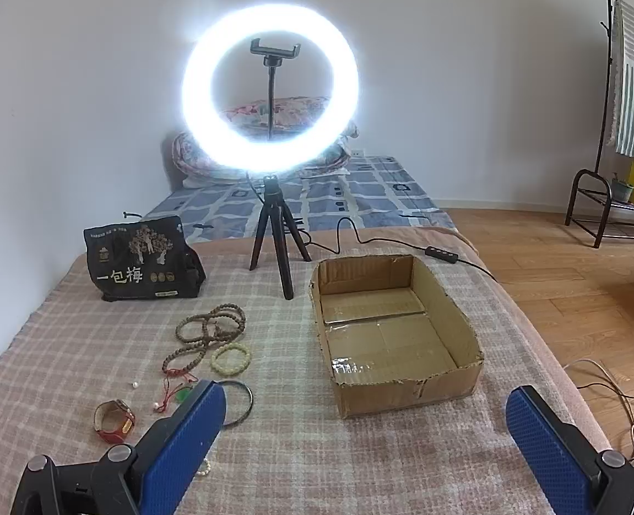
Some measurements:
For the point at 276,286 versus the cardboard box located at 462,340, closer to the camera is the cardboard box located at 462,340.
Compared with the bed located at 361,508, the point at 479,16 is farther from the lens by 110.4 centimetres.
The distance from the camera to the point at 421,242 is 72.4 centimetres.
